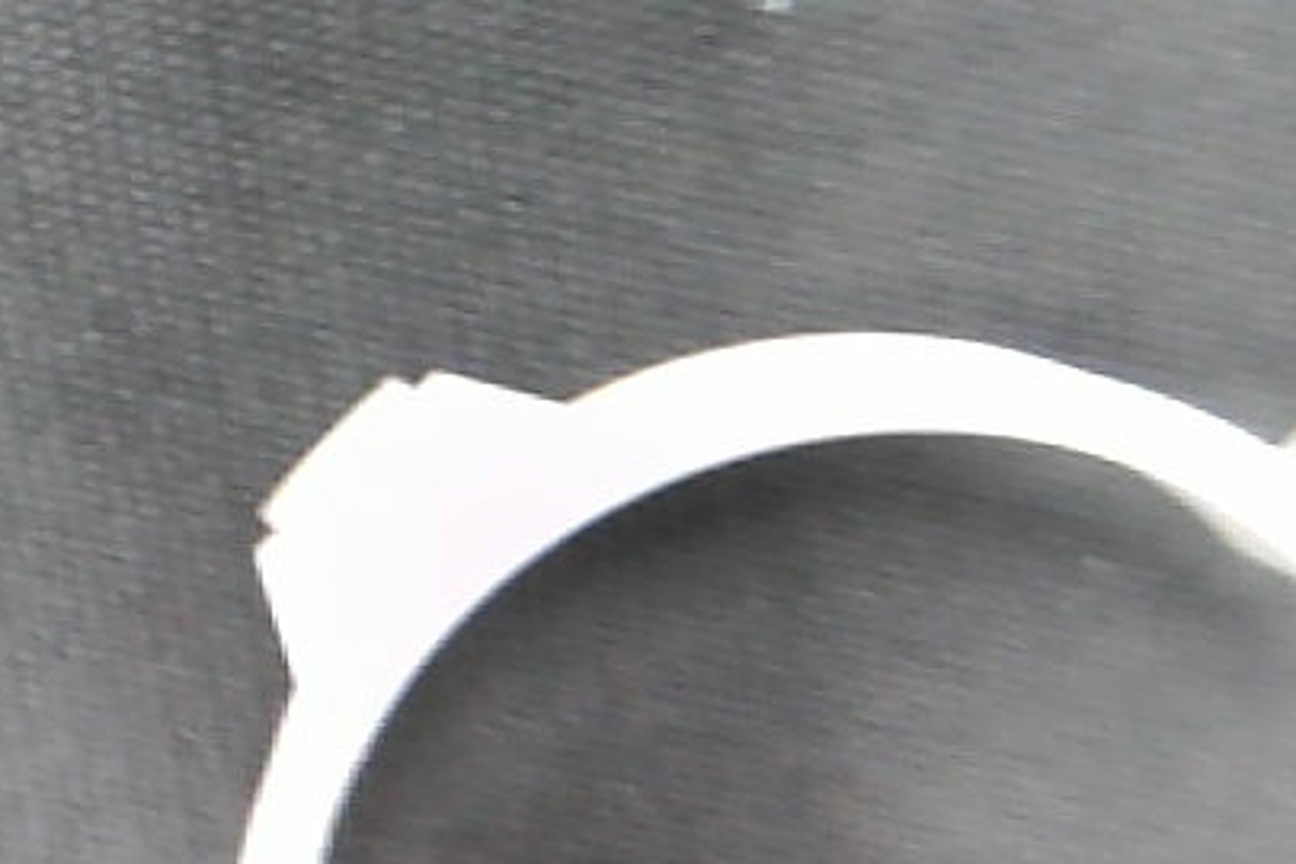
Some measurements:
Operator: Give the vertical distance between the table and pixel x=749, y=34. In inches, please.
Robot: 0.0 inches.
